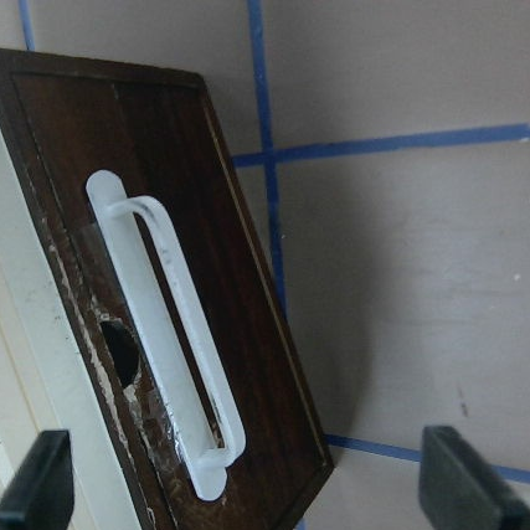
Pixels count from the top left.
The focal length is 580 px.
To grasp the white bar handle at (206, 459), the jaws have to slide left.
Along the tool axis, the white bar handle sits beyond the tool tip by 164 mm.
